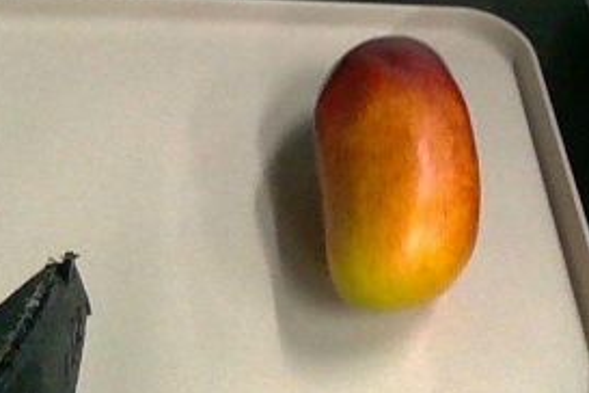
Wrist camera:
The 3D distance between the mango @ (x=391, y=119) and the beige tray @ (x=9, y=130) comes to 0.166 m.
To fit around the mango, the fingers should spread 0.055 m.
